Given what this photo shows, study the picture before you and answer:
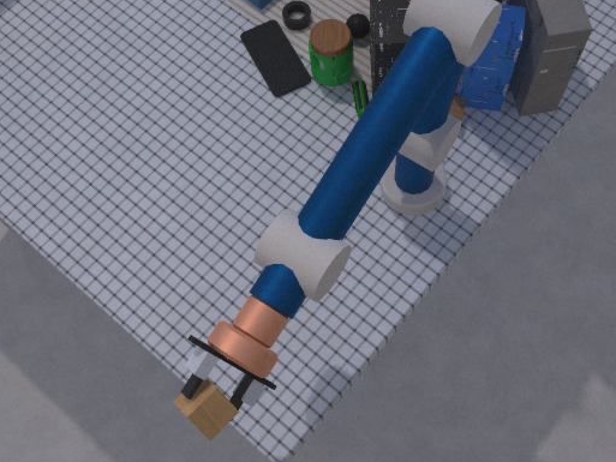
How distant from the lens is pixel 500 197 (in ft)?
3.732

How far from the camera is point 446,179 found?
1120 millimetres

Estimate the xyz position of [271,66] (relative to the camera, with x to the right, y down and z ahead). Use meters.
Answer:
(-0.061, -0.279, 1.251)

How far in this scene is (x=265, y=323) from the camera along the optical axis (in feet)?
2.689

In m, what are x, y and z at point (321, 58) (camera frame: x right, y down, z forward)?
(0.021, -0.275, 1.168)

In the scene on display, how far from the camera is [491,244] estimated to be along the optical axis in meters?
1.755

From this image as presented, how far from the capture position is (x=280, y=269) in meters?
0.828

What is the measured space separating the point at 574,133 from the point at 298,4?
913 millimetres

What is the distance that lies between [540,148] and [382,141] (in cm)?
45.3

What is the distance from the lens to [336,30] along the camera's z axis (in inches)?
45.86

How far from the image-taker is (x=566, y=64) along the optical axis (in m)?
1.068

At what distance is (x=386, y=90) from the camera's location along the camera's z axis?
82.4 cm

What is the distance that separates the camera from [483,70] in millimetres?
1105

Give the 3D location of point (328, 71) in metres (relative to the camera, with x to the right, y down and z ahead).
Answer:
(0.033, -0.259, 1.192)
